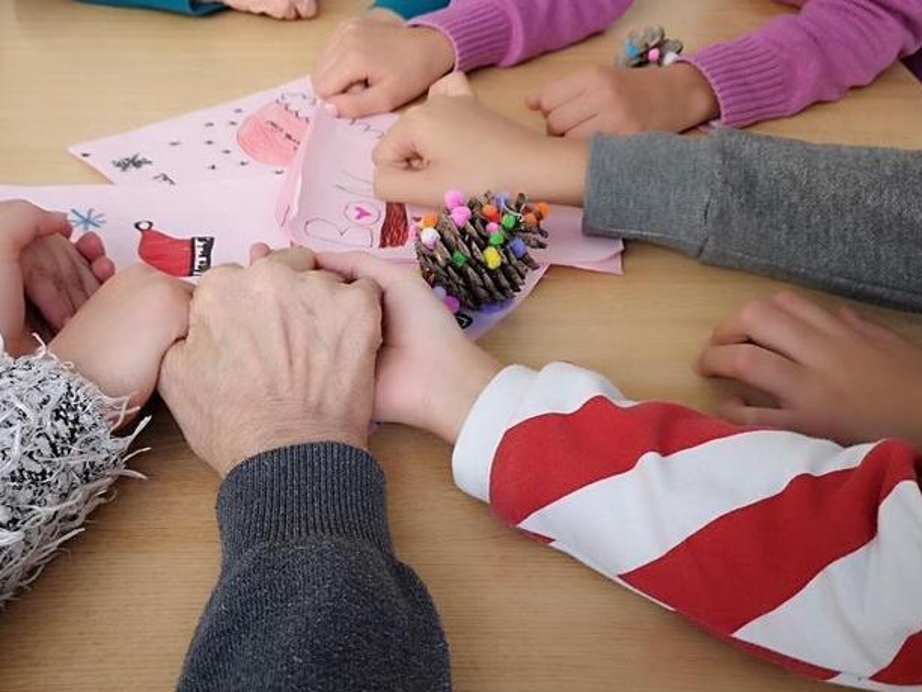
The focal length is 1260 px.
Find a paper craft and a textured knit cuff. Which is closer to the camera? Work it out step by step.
Paper craft: at (211, 142), depth ≈ 78.7 cm
Textured knit cuff: at (303, 498), depth ≈ 54.8 cm
Depths: 54.8 < 78.7
Closer: textured knit cuff
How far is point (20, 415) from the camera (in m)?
0.562
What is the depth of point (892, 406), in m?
0.600
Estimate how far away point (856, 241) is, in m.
0.681
